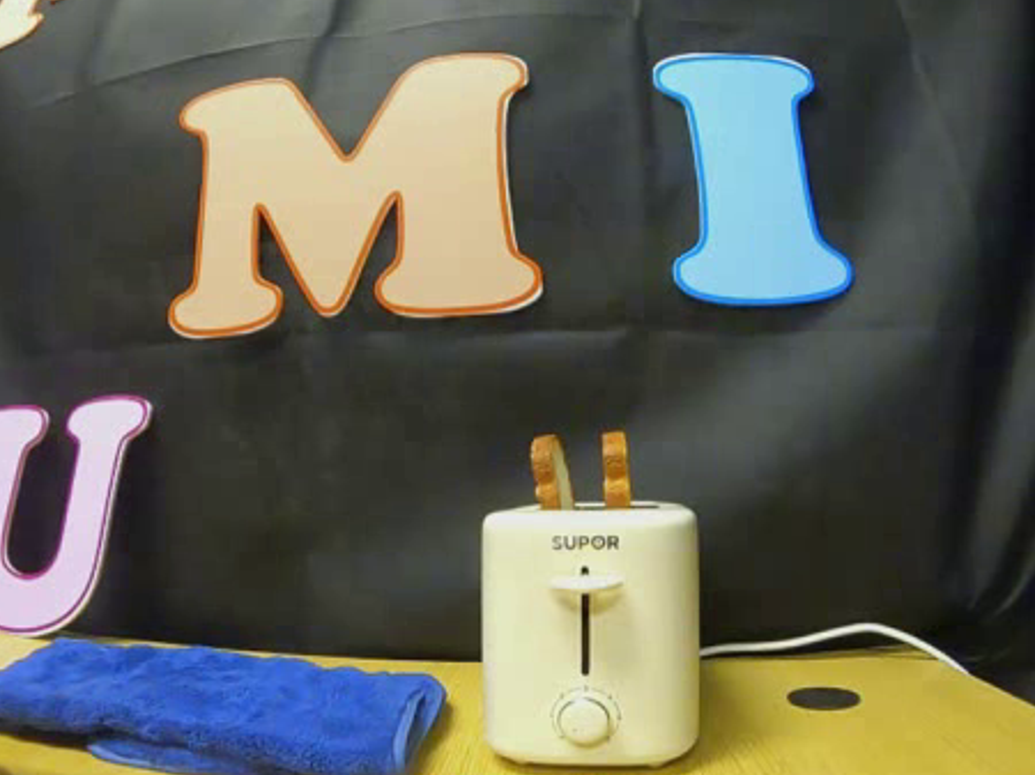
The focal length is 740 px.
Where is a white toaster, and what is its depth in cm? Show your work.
Location: (589, 566)
Edge pixels: (484, 633), (698, 633)
Size in the image = 698 - 484 = 214 px
True size: about 12.7 cm
Depth = focal length * true size / size in the image = 740 * 12.7 / 214 = 43.9 cm
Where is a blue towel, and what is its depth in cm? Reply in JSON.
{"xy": [171, 709], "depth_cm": 42.4}
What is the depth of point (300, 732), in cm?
40.5
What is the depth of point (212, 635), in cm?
77.6
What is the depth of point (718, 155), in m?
0.66
